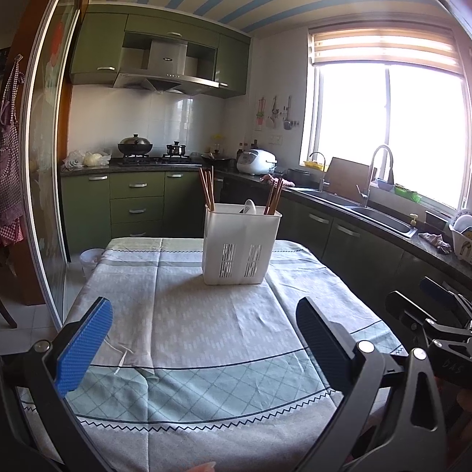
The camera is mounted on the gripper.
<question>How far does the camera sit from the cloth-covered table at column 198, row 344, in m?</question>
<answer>0.310 m</answer>
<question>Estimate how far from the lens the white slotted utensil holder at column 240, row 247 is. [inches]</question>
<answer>16.8 in</answer>
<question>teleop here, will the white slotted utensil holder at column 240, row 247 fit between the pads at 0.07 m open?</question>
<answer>no</answer>
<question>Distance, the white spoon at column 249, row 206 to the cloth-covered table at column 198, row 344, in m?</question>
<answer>0.289 m</answer>
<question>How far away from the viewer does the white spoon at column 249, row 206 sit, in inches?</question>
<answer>18.0 in</answer>
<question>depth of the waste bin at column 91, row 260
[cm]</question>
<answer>155.8 cm</answer>
